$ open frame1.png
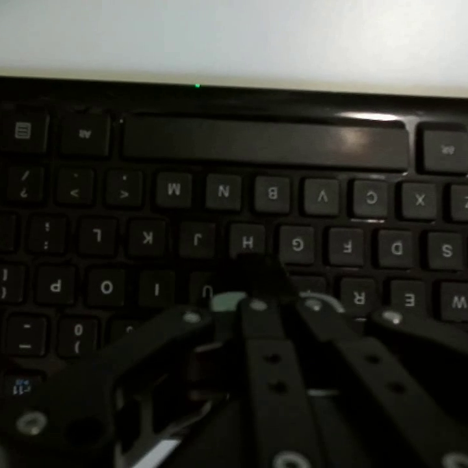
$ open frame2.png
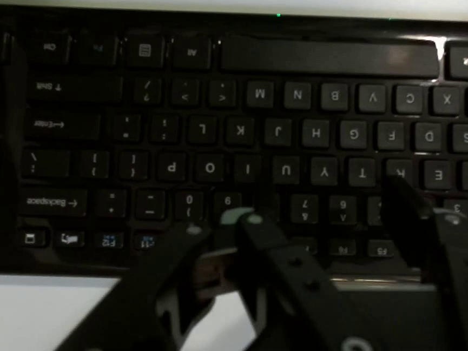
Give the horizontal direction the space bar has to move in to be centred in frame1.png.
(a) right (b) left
(a)
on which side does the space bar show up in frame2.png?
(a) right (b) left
(a)
